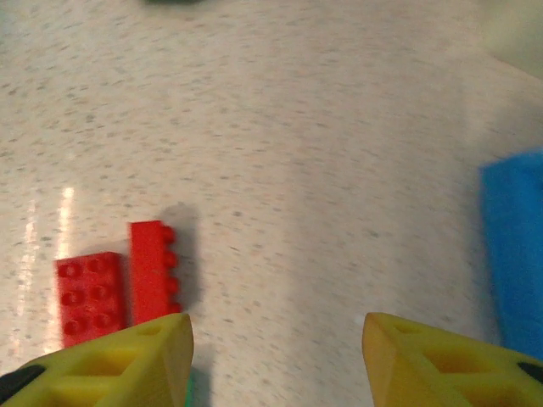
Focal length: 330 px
The distance of the point at x=521, y=37 from the worktop at x=297, y=127 is about 0.211m.
The range from the camera to the worktop at x=297, y=127 is 0.257m.
A string stretched from the point at x=248, y=236 to the point at x=95, y=219 would measure 0.102m.
The camera is separated from the point at x=524, y=158 by 0.218m.
Of the point at x=516, y=188 and the point at x=521, y=37, the one with the larger depth is the point at x=521, y=37.
The point at x=95, y=219 is at a depth of 0.218m.
